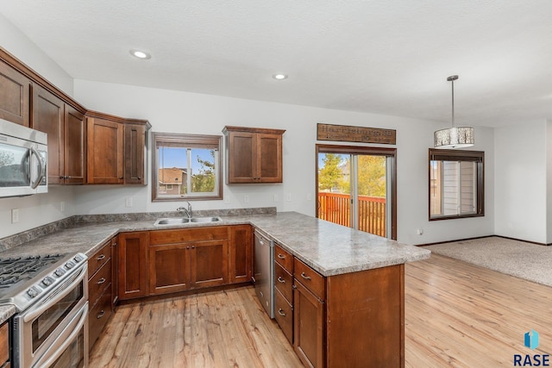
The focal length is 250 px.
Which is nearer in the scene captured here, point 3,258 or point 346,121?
point 3,258

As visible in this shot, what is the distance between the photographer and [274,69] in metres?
2.80

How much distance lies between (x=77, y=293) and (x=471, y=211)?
23.6 ft

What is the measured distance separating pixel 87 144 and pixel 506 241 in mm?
7703

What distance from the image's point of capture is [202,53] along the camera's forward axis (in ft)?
8.00

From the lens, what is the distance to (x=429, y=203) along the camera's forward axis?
16.9 ft

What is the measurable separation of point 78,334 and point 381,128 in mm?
4896

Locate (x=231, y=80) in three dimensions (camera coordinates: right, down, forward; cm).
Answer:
(-55, -128, 312)

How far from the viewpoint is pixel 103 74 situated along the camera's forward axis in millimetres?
2947

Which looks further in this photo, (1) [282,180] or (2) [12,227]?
(1) [282,180]

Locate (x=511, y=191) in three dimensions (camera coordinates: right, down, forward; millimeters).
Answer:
(5259, 173, 5629)

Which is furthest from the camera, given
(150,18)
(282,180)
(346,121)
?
(346,121)

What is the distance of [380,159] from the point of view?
16.0 feet

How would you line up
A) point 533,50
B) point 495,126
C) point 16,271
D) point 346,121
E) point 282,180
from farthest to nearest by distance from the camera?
point 495,126 → point 346,121 → point 282,180 → point 533,50 → point 16,271

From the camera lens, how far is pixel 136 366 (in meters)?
1.93

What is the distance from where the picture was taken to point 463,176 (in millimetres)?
5793

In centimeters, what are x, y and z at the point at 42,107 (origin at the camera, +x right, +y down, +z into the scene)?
(-177, -58, 192)

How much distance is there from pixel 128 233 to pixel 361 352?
2502 mm

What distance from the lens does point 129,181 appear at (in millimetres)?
3004

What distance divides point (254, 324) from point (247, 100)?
2.99m

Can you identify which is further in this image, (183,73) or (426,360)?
(183,73)

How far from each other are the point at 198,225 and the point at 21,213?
1.53m

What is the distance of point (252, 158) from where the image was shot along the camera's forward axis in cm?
350
